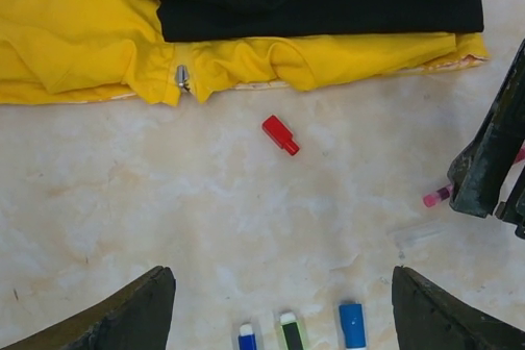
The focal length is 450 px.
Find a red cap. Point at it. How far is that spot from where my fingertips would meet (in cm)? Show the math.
Where the fingertips would meet: at (282, 279), depth ≈ 14.9 cm
Red cap: at (276, 129), depth ≈ 35.0 cm
Ahead = object depth - fingertip depth = 35.0 - 14.9 = 20.1 cm
Right of the fingertips ≈ -0.4 cm
Down from the fingertips ≈ -9.0 cm
Distance = sqrt(ahead^2 + right^2 + down^2) = sqrt(20.1^2 + (-0.4)^2 + (-9.0)^2) = 22.0 cm
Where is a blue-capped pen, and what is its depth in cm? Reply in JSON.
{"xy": [246, 332], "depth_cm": 32.2}
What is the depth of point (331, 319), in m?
0.336
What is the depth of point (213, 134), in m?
0.360
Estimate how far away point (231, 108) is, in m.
0.364
